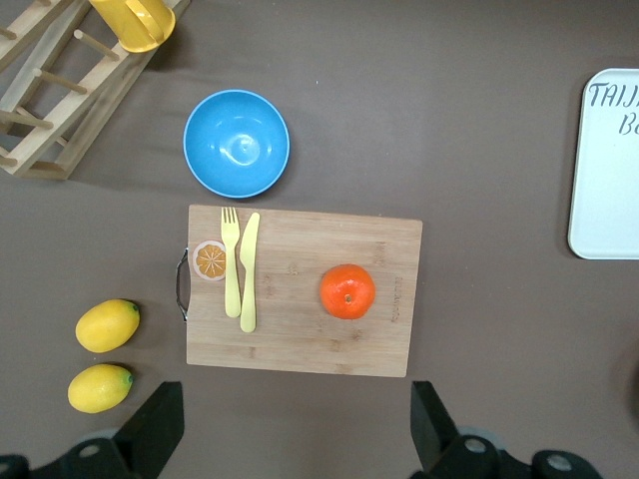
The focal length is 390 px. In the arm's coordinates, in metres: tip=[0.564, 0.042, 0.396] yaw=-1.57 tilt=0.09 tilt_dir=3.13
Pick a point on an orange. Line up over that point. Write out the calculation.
Orange: at (346, 286)
Where the gripper would land: (315, 240)
Offset right in the image ≈ 0.040 m
Offset up in the image ≈ -0.052 m
Image right, in the arm's axes = (cos(yaw), sin(yaw)) = (cos(-1.57), sin(-1.57)) = (0.001, -1.000)
Image up, in the arm's axes = (-sin(yaw), cos(yaw)) = (1.000, 0.001)
Move = offset right * image right + offset up * image up = 0.040 * (0.001, -1.000) + (-0.052) * (1.000, 0.001) = (-0.052, -0.040) m
Goal = tip + move = (0.564, 0.042) + (-0.052, -0.040) = (0.512, 0.002) m
Distance to move = sqrt((-0.052)^2 + (-0.040)^2) = 0.066 m
Lined up before the move (within 0.02 m)? 0.066 >= 0.02, so no
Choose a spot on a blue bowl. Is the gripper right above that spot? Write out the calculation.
Blue bowl: at (236, 134)
Where the gripper would land: (315, 240)
Offset right in the image ≈ -0.105 m
Offset up in the image ≈ 0.147 m
Image right, in the arm's axes = (cos(yaw), sin(yaw)) = (cos(-1.57), sin(-1.57)) = (0.001, -1.000)
Image up, in the arm's axes = (-sin(yaw), cos(yaw)) = (1.000, 0.001)
Move = offset right * image right + offset up * image up = -0.105 * (0.001, -1.000) + 0.147 * (1.000, 0.001) = (0.147, 0.105) m
Goal = tip + move = (0.564, 0.042) + (0.147, 0.105) = (0.711, 0.147) m
Distance to move = sqrt(0.147^2 + 0.105^2) = 0.181 m
Lined up (within 0.02 m)? 0.181 >= 0.02, so no
